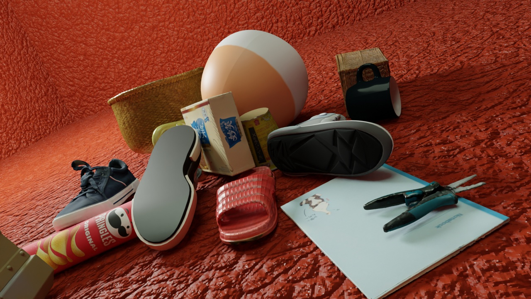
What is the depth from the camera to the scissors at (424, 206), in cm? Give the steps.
Edges: (365, 209), (476, 175)
True span across the line of sight ~ 14.1 cm
Span in pixels = sqrt((476 - 365)**2 + (209 - 175)**2) = 116 px
Focal length ~ 380 px
Distance from the camera = focal length * true span / span in pixels = 380 * 14.1 / 116 = 46.2 cm
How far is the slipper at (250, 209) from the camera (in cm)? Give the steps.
Edges: (254, 167), (254, 240)
True span across the line of sight ~ 12.1 cm
Span in pixels = 240 - 167 = 73 px
Distance from the camera = focal length * true span / span in pixels = 380 * 12.1 / 73 = 63.0 cm
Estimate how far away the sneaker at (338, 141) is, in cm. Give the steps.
Edges: (267, 144), (393, 144)
True span across the line of sight ~ 22.1 cm
Span in pixels = 393 - 267 = 126 px
Distance from the camera = focal length * true span / span in pixels = 380 * 22.1 / 126 = 66.7 cm
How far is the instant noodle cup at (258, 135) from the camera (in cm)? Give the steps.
Edges: (254, 109), (274, 169)
True span across the line of sight ~ 13.1 cm
Span in pixels = sqrt((274 - 254)**2 + (169 - 109)**2) = 63 px
Distance from the camera = focal length * true span / span in pixels = 380 * 13.1 / 63 = 79.0 cm
